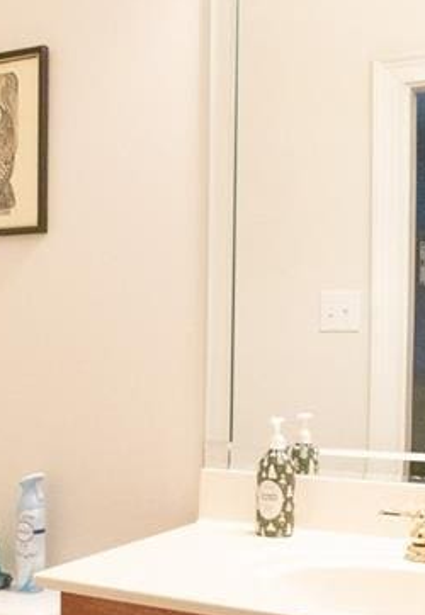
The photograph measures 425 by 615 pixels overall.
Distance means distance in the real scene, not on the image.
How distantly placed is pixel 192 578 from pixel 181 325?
2.01 ft

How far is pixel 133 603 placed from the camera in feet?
3.66

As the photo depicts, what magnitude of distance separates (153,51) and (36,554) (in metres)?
0.96

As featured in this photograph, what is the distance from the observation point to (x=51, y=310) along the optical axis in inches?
71.6

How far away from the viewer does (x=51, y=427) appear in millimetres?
1793

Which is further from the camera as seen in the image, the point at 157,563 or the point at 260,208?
the point at 260,208

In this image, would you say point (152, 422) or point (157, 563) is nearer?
point (157, 563)

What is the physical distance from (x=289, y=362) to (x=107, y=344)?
36cm

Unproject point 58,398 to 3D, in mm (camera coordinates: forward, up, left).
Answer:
(1793, -179, 304)

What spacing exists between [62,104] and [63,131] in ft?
0.17

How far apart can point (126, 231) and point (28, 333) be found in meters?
0.29

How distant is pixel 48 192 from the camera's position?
6.02 ft

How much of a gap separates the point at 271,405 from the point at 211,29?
2.21 feet

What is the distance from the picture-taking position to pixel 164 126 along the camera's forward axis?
1740 millimetres

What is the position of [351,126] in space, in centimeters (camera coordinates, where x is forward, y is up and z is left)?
(164, 30, -23)

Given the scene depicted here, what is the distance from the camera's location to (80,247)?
1.80m

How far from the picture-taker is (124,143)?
5.81 ft

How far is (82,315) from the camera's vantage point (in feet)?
5.85

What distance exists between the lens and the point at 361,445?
1.57 metres

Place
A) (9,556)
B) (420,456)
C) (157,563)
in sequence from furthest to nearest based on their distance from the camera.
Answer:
(9,556), (420,456), (157,563)

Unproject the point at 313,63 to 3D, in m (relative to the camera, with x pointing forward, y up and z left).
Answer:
(1.67, 0.41, -0.17)

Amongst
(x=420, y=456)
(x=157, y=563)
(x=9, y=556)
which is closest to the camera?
(x=157, y=563)
